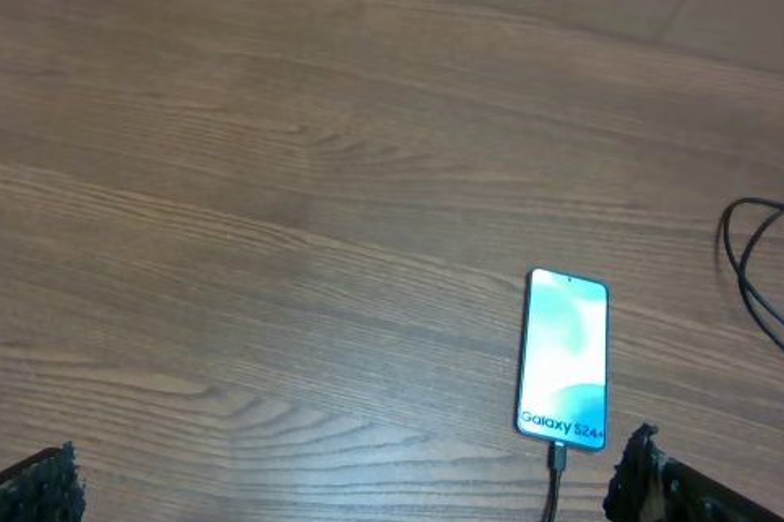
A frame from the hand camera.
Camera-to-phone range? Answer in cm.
In camera coordinates, the phone has a depth of 46.0 cm.

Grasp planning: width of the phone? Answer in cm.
The phone measures 7.8 cm across.

